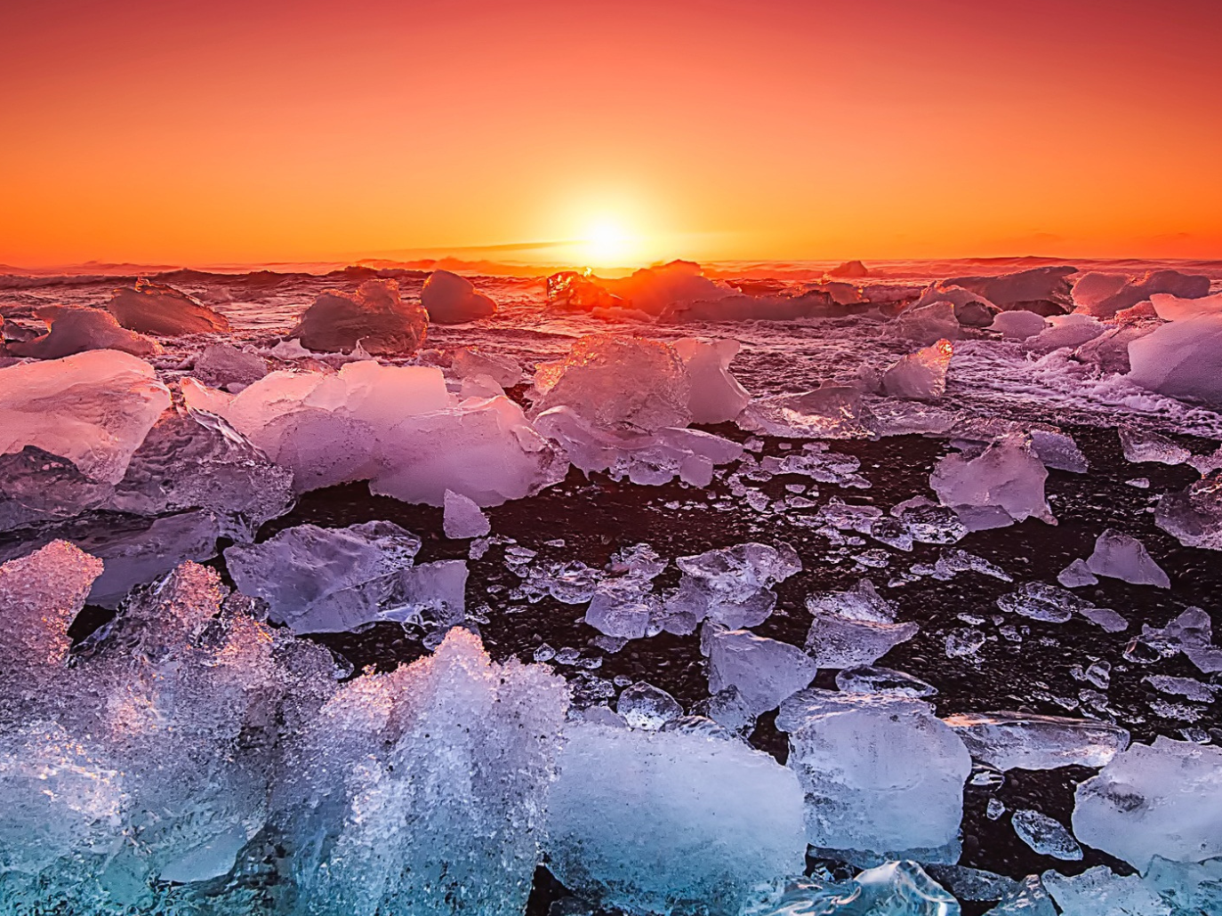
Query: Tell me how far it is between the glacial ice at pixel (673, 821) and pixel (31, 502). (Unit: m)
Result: Around 1.827m, point to point.
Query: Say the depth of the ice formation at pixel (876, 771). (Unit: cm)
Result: The ice formation at pixel (876, 771) sits about 149.5cm away.
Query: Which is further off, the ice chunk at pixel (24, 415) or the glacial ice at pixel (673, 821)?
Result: Farther: the ice chunk
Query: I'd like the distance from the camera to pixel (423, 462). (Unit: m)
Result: Its depth is about 2.710m.
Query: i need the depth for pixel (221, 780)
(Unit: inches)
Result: It's roughly 59.0in from the lens.
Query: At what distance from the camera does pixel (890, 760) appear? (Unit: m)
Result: 1.501m.
